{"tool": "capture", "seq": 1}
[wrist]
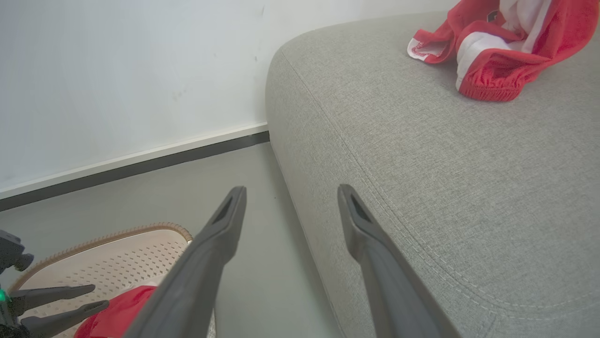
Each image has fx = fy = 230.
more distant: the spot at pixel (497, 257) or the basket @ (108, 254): basket @ (108, 254)
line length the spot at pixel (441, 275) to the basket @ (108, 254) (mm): 481
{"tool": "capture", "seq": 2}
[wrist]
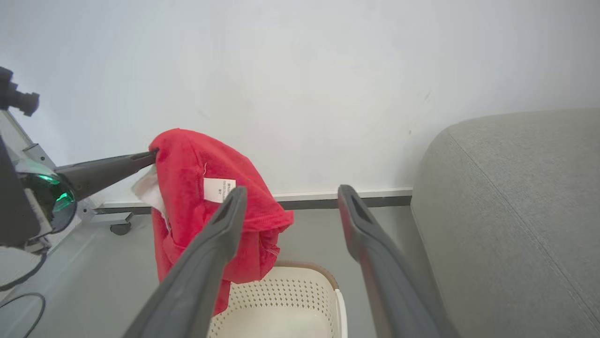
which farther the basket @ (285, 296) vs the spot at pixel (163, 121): spot at pixel (163, 121)
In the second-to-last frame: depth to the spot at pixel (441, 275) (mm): 156
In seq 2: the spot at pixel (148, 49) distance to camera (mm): 549
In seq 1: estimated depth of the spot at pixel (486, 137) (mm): 186
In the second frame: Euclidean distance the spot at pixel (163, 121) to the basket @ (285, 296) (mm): 568
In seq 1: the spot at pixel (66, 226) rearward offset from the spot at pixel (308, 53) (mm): 221
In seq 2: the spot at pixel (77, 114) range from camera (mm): 677
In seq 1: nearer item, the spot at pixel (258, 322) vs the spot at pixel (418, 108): spot at pixel (418, 108)
